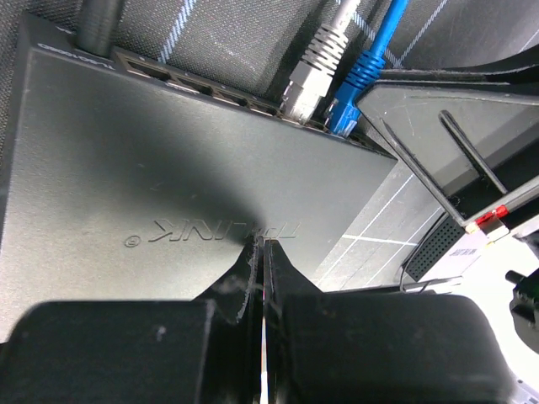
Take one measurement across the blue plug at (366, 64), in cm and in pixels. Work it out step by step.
Actual size ≈ 1.1 cm
Edges: (357, 60), (380, 71)
Size in pixels = √((380 − 357)² + (71 − 60)²) = 25 px
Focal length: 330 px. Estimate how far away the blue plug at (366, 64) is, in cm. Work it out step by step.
Depth = focal length × actual size / size in pixels = 330 × 1.1 / 25 = 14.5 cm
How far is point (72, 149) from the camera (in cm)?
7.9
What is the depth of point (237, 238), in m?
0.139
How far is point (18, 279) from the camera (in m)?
0.096
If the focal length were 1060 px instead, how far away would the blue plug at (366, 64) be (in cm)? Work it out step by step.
Depth = focal length × actual size / size in pixels = 1060 × 1.1 / 25 = 46.6 cm
